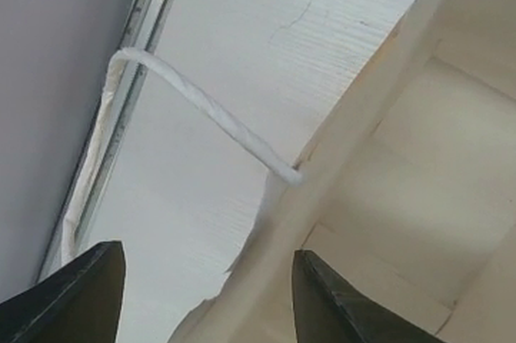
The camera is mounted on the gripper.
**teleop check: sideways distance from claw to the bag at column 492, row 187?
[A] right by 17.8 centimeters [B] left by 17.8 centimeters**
[A]

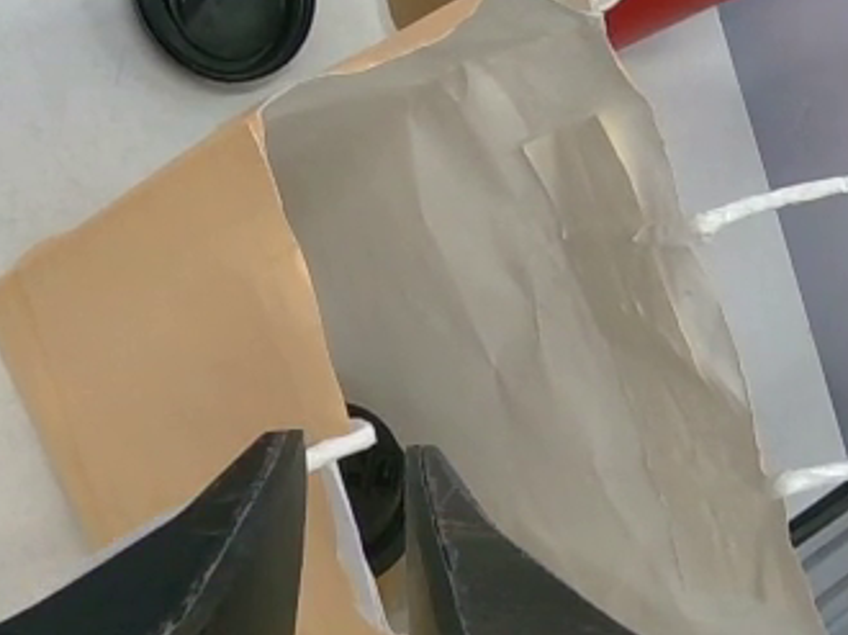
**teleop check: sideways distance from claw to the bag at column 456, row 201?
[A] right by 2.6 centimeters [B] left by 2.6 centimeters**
[A]

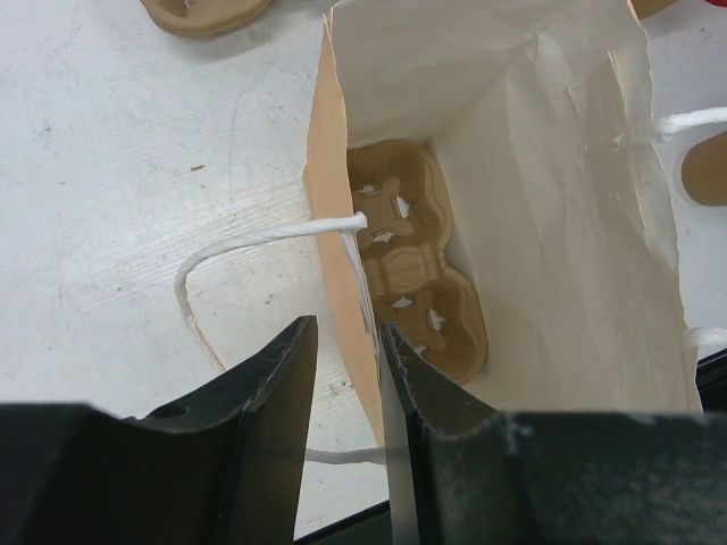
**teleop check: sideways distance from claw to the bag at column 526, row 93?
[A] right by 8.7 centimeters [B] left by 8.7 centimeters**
[A]

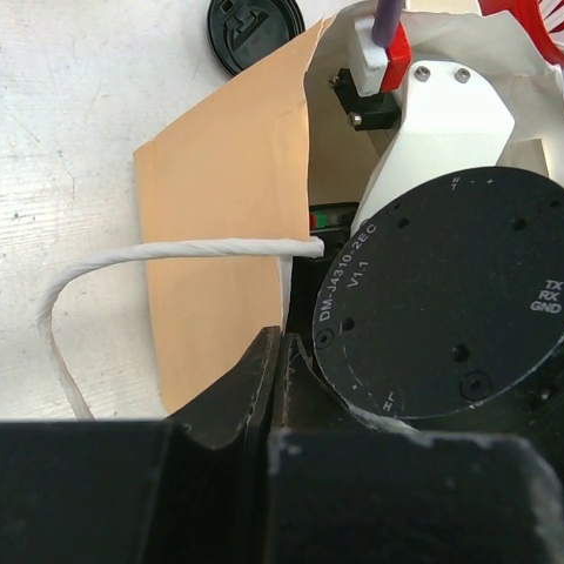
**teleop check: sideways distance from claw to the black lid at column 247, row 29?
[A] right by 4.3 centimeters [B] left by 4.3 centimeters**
[B]

